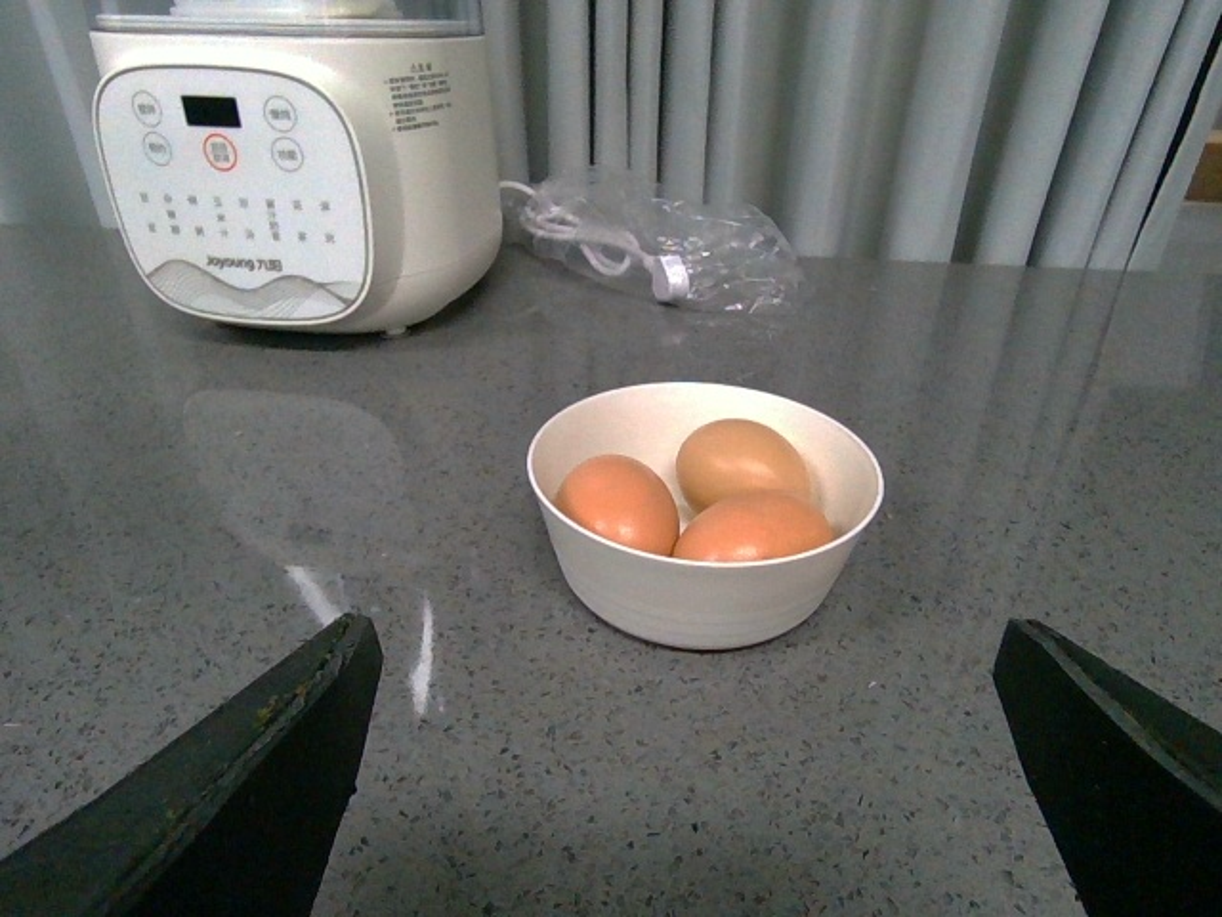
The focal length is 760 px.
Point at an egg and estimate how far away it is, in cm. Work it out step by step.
Pixel: (613, 495)
Opposite edges: (567, 474), (678, 525)
Size in the image = sqrt((678 - 567)^2 + (525 - 474)^2) = 122 px
Physical size ≈ 4.2 cm
Depth = focal length * physical size / size in the image = 760 * 4.2 / 122 = 26.2 cm
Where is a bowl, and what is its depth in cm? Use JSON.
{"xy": [663, 600], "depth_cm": 22.6}
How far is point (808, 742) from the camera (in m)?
0.217
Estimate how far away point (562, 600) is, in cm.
26.9
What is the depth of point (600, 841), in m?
0.190
